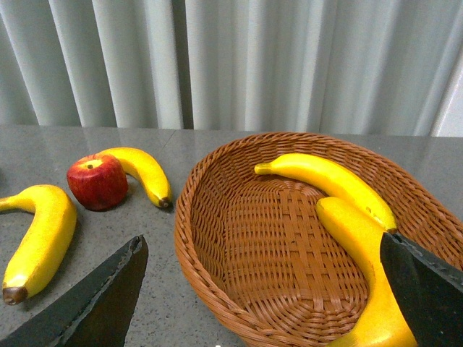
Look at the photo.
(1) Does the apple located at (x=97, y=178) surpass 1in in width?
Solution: Yep.
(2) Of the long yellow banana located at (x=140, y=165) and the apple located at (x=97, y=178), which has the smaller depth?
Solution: The apple.
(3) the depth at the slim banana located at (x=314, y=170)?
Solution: Around 15.0in.
